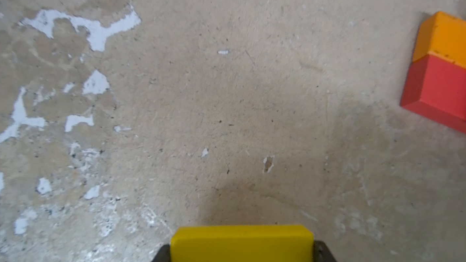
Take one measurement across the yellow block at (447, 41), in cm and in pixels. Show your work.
Real size ≈ 2.8 cm
Edge pixels: (445, 60), (452, 16)
Apparent size = √((452 - 445)² + (60 - 16)²) = 45 px
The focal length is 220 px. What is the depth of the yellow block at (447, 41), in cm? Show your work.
Depth = focal length · real size / apparent size = 220 · 2.8 / 45 = 13.7 cm
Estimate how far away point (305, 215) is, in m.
0.129
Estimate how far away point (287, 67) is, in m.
0.141
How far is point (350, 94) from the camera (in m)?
0.141
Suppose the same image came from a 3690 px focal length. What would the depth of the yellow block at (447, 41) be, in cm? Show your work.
Depth = focal length · real size / apparent size = 3690 · 2.8 / 45 = 229.6 cm
